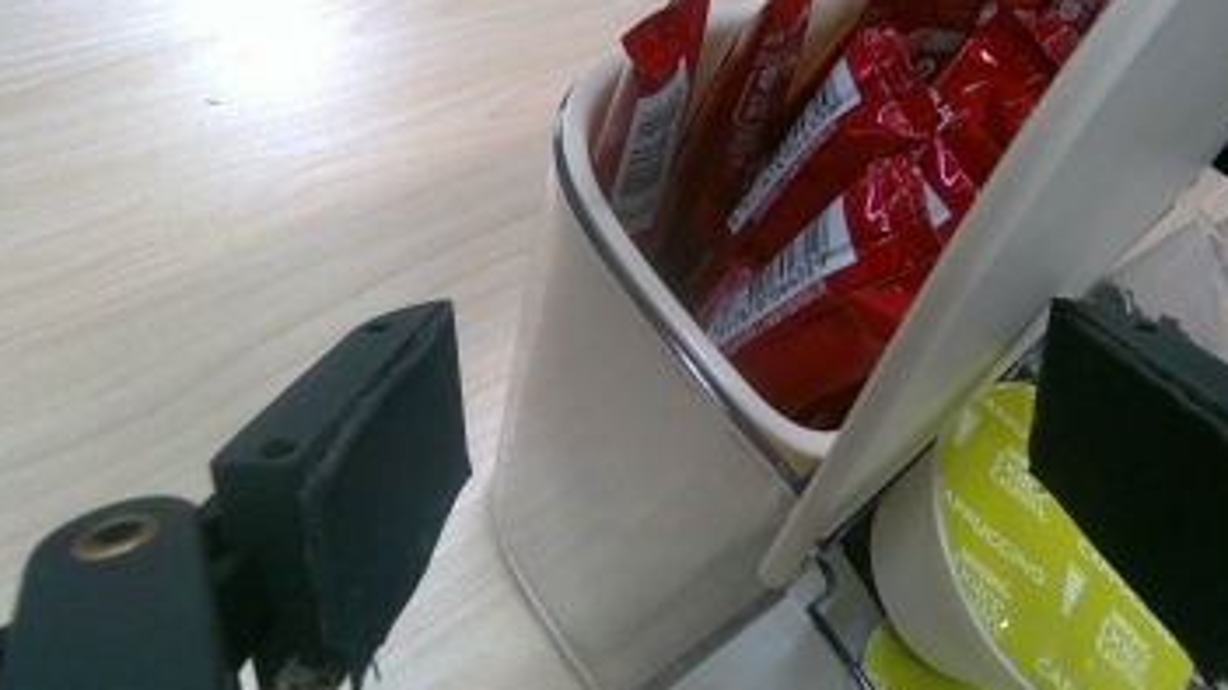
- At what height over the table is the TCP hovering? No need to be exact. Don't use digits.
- Five inches.
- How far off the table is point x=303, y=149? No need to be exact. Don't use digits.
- Zero inches.
